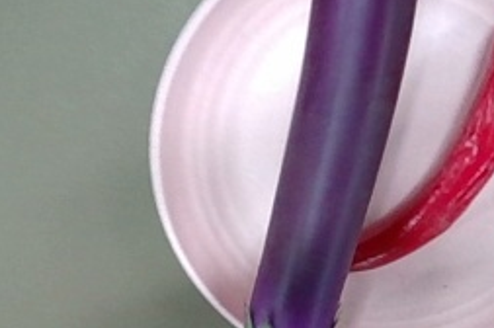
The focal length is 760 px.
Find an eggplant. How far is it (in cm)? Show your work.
Location: (338, 129)
Endpoints: (283, 151), (377, 169)
Size in pixels = √((377 − 283)² + (169 − 151)²) = 96 px
Actual size ≈ 3.6 cm
Depth = focal length × actual size / size in pixels = 760 × 3.6 / 96 = 28.5 cm
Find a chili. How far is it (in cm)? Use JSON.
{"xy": [485, 139], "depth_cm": 30.3}
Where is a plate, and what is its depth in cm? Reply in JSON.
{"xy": [446, 327], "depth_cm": 34.0}
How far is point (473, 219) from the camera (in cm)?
33.4
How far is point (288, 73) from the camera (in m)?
0.33
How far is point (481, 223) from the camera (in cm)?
33.4
